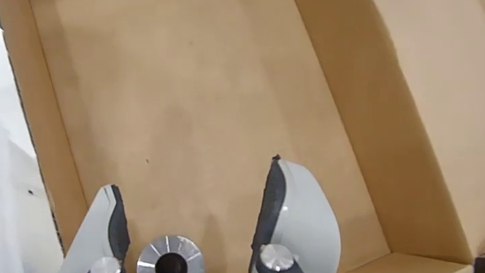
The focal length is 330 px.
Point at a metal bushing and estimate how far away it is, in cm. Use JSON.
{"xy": [171, 267], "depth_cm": 18.3}
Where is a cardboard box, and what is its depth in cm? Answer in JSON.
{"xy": [204, 9], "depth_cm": 25.2}
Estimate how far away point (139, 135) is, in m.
0.238
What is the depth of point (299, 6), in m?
0.251
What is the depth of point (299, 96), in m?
0.246
